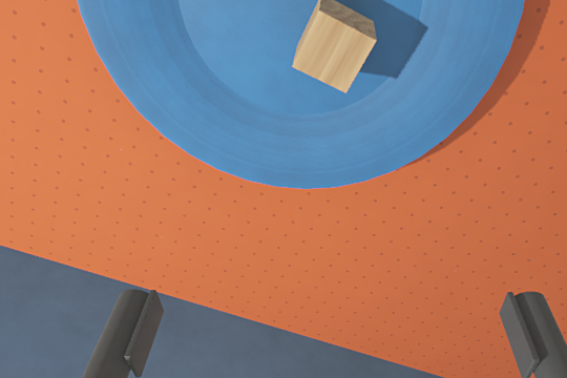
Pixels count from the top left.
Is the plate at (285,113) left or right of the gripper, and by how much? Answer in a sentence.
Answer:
The side offset from the fingertips to the plate works out to 31 mm to the left.
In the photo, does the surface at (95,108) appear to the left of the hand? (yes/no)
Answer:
yes
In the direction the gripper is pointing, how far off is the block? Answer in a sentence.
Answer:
Along the gripper's pointing direction, the block lies ahead of the fingertips by 159 mm.
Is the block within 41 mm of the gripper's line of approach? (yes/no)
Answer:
yes
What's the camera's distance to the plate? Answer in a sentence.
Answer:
From the lens, the plate is about 309 mm away.
